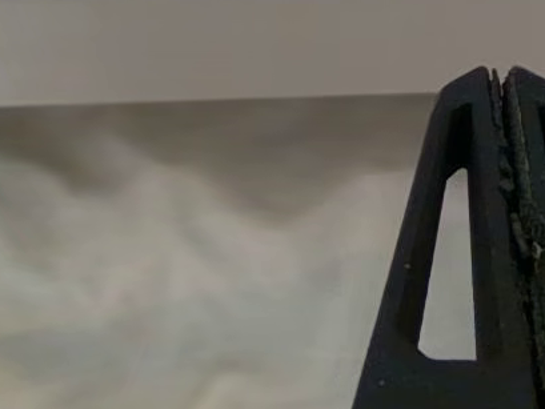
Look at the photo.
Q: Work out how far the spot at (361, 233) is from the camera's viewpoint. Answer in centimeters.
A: The spot at (361, 233) sits about 71.8 cm away.
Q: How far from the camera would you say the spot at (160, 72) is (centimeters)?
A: Its depth is about 52.3 cm.
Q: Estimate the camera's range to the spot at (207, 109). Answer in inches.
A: It's about 31.3 in away.
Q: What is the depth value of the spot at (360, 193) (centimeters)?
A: Roughly 71.2 cm from the viewpoint.
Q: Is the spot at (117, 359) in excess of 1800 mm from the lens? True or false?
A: false
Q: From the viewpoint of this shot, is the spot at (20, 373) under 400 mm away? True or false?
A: false
